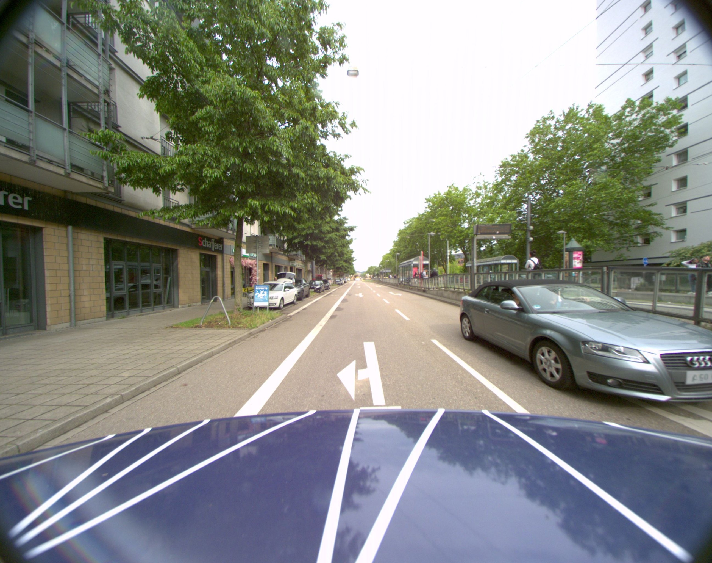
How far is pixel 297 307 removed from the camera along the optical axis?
1548cm

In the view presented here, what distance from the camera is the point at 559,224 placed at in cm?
2896

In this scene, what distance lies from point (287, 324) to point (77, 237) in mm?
7143

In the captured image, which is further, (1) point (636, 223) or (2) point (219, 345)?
(1) point (636, 223)

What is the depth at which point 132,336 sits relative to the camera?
717cm

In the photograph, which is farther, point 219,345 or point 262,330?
point 262,330

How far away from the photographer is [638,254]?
101ft

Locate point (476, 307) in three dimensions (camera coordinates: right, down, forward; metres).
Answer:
(2.62, 0.50, 5.51)

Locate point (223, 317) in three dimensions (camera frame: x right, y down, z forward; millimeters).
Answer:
(-5162, 1295, 9651)

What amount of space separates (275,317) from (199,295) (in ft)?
21.6

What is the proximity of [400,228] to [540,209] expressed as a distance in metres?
32.8

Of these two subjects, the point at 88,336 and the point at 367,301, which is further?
the point at 367,301

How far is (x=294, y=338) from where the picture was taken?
730 centimetres

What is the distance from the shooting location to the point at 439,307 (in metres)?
13.0

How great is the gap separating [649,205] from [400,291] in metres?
29.2

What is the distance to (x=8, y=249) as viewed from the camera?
492 inches

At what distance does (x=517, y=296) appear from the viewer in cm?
427

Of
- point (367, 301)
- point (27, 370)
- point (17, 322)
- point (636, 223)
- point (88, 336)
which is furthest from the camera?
point (636, 223)

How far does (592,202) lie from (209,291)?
121 feet

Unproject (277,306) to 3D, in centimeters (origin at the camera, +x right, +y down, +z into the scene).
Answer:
(-412, 112, 1278)

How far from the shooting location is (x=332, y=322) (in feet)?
32.5

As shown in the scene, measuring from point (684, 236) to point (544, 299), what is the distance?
38110 mm

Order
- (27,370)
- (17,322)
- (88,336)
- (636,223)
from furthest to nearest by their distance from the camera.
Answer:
(636,223), (17,322), (88,336), (27,370)
